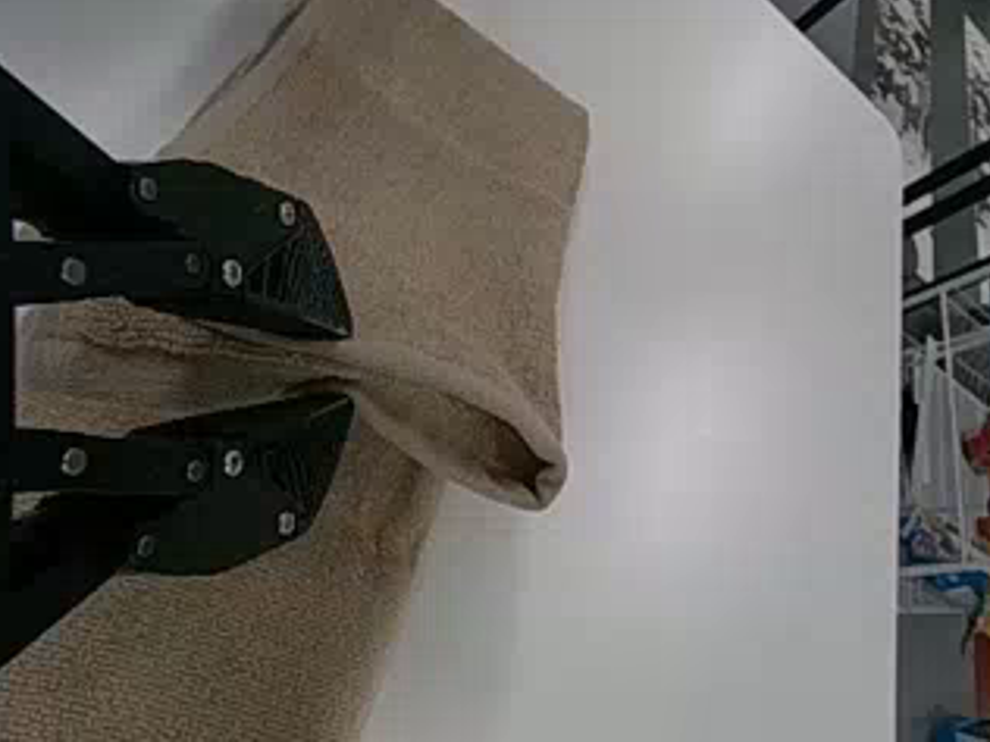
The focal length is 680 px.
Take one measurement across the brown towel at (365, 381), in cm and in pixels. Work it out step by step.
Actual size ≈ 20.6 cm
Endpoints: (30, 346), (556, 402)
Size in pixels = √((556 - 30)² + (402 - 346)²) = 529 px
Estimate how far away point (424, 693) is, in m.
0.277
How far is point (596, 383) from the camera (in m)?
0.380
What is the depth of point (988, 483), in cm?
146.9
